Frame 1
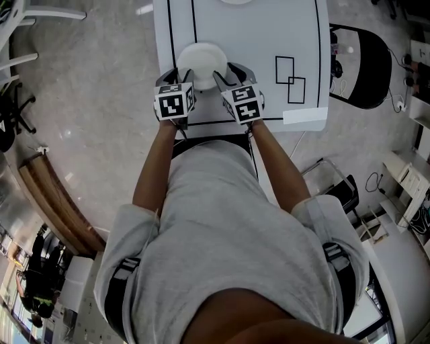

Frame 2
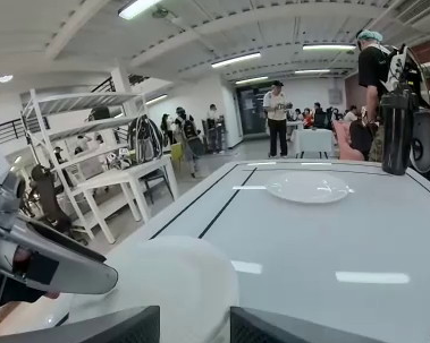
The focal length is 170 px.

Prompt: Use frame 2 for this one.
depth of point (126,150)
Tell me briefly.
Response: Around 1.406 metres.

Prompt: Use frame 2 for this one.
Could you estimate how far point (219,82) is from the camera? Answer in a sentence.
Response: I'd say 5.719 metres.

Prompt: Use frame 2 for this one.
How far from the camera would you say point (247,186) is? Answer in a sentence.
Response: I'd say 0.381 metres.

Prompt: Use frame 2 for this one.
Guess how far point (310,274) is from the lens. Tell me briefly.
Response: Estimated at 0.131 metres.

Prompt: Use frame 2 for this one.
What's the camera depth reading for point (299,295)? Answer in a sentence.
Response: Point (299,295) sits about 0.111 metres away.

